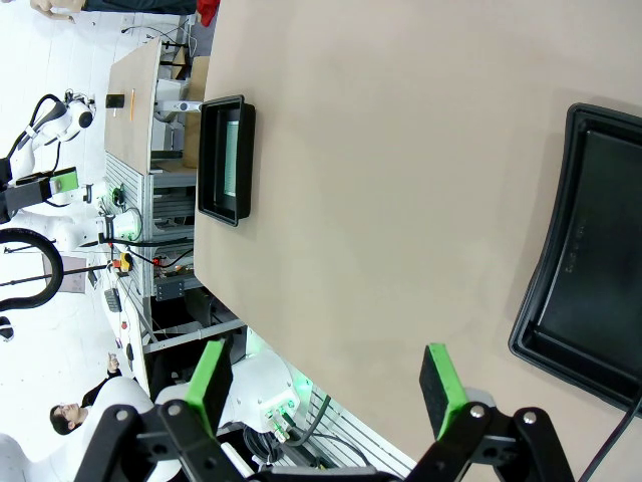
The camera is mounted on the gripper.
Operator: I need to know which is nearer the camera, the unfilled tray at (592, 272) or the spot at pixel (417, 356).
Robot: unfilled tray at (592, 272)
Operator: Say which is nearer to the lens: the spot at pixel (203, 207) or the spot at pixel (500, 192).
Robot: spot at pixel (500, 192)
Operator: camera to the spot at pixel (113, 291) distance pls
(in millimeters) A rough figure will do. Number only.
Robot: 1910
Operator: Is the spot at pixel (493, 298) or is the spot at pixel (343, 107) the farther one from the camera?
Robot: spot at pixel (343, 107)
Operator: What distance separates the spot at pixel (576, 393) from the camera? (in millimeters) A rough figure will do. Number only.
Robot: 227
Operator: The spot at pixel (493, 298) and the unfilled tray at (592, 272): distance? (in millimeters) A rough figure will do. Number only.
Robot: 90
